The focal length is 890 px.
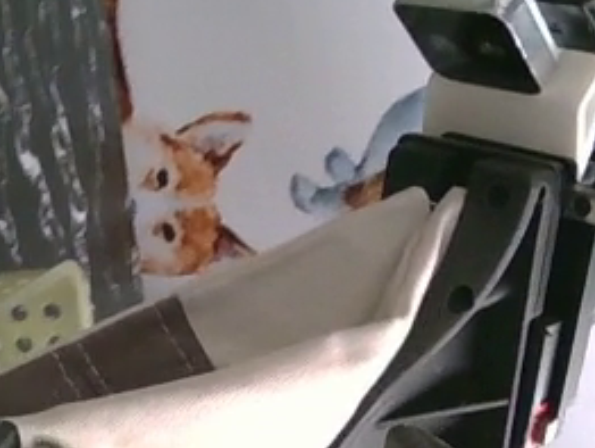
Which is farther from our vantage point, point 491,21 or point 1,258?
point 1,258

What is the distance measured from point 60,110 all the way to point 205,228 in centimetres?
22.4

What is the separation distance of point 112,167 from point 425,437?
0.57 metres

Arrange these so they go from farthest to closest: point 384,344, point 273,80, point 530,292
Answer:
point 273,80 → point 530,292 → point 384,344

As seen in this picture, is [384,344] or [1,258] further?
[1,258]

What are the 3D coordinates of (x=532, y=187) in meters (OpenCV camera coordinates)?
(0.068, -0.010, 0.269)

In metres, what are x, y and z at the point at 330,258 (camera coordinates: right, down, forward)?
(0.010, 0.011, 0.275)

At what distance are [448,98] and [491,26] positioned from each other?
48 millimetres

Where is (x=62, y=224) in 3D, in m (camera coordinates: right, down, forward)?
(-0.153, 0.000, 0.573)

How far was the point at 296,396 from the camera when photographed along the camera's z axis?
0.23 m

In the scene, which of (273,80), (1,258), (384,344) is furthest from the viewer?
(273,80)

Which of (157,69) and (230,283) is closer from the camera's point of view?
(230,283)

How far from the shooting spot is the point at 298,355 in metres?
0.23

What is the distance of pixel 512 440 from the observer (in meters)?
0.30

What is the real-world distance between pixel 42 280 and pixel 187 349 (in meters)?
0.13

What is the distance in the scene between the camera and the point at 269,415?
0.23m

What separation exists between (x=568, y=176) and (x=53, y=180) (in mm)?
368

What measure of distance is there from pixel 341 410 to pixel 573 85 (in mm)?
121

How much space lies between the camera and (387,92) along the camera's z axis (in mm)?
742

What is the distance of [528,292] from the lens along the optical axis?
283 millimetres

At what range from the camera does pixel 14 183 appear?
511mm

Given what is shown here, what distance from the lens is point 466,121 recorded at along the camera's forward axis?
30.9 centimetres

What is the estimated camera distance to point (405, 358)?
274 millimetres
